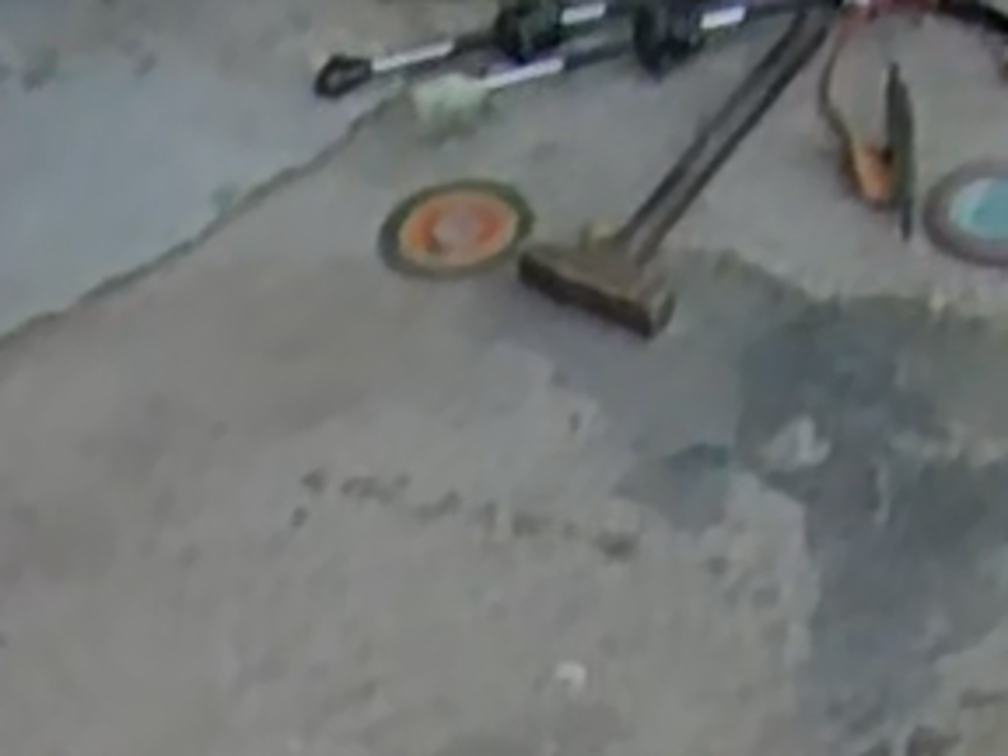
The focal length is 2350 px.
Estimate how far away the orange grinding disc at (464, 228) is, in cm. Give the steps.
Edges: (377, 243), (532, 213)
Physical size ≈ 9.4 cm
Apparent size = sqrt((532 - 377)^2 + (243 - 213)^2) = 158 px
Depth = focal length * physical size / apparent size = 2350 * 9.4 / 158 = 139.8 cm
